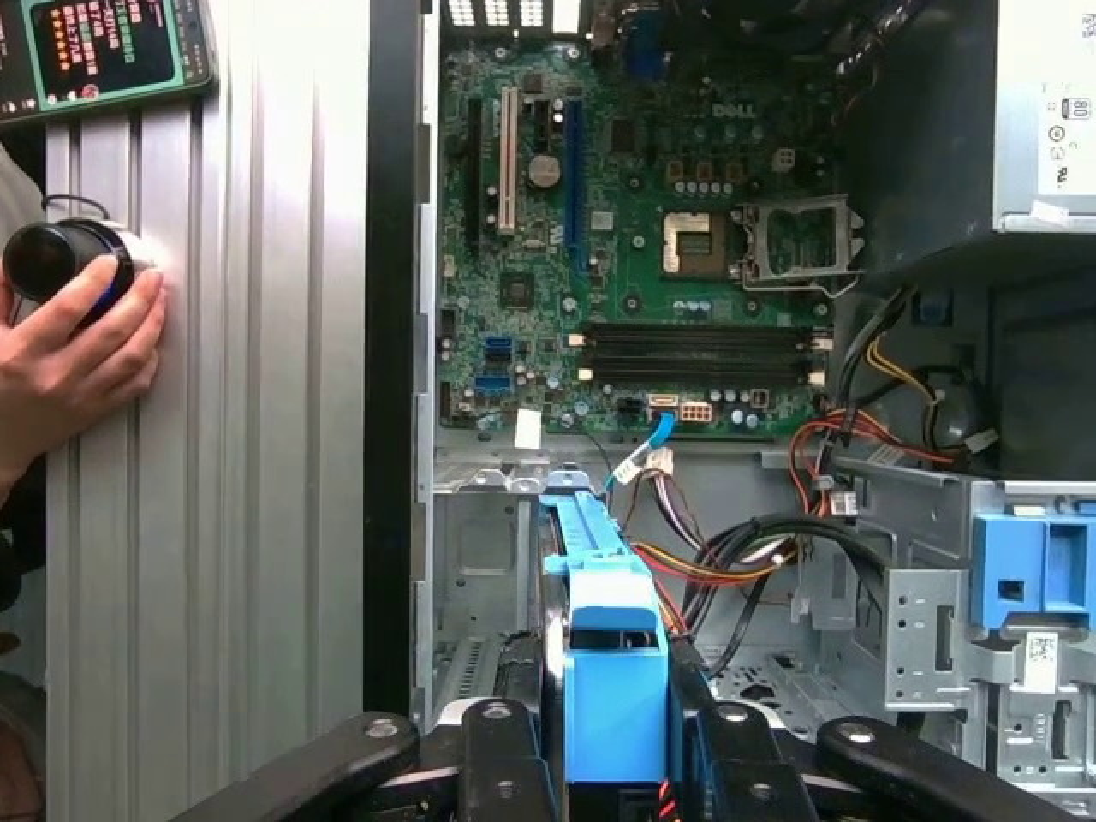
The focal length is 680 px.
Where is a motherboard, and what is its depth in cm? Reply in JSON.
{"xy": [648, 238], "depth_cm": 42.1}
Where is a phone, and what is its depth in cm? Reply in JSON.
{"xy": [77, 59], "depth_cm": 42.3}
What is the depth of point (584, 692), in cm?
13.6
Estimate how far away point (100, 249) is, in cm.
40.6
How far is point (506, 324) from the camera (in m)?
0.421
